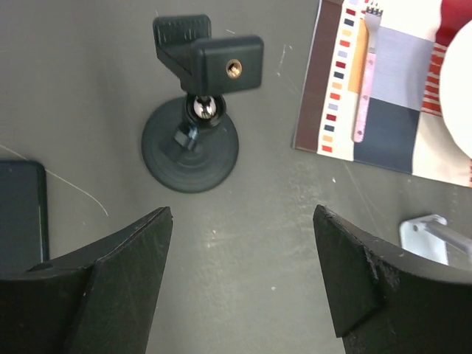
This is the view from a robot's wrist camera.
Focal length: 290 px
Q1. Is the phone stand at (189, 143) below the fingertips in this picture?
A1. No.

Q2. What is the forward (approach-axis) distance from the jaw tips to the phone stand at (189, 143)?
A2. The approach depth from the fingertips to the phone stand at (189, 143) is about 5.2cm.

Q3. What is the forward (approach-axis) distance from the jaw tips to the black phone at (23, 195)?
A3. The approach depth from the fingertips to the black phone at (23, 195) is about 9.8cm.

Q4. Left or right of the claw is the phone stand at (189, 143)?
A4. In this image, the phone stand at (189, 143) sits on the gripper's left.

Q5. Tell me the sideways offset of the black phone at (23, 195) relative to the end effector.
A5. The TCP must translate sideways to align with the black phone at (23, 195), by 23.3cm left.

